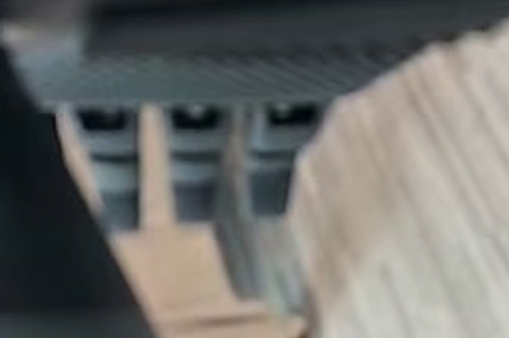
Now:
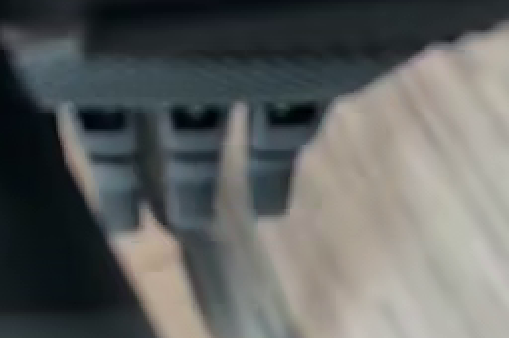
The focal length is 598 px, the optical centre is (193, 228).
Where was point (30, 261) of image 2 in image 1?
on the gripper
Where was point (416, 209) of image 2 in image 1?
[412, 185]
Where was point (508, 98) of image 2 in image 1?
[489, 90]
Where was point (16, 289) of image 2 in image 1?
on the gripper
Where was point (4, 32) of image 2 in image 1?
on the gripper
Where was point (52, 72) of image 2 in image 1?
on the gripper
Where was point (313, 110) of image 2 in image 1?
on the gripper
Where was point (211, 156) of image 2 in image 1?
on the gripper
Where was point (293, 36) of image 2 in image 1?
on the gripper
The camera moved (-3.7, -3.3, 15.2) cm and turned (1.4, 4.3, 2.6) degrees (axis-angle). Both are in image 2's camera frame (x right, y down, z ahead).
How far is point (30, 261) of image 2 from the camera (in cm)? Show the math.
Same point in image 1: it moves with the camera, so can't triangulate
Depth by eye ~ 6.8 cm
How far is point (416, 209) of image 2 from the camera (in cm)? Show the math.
Same point in image 1: (412, 185)
Lens distortion: small
Corrected for the turn = (412, 185) rotated by (-1.4, -4.3, -2.6) degrees = (360, 192)
Parallax in x = 360 - 416 = -56 px
Pixels from centre = 360 - 193 = 167 px
Depth = (focal length * move right - pixels from centre * move ahead) / parallax = (598 * (-3.7) - 167 * 15.2) / (-56) = (-2212.6 - 2538.4) / (-56) = -4751 / (-56) = 84.8 cm
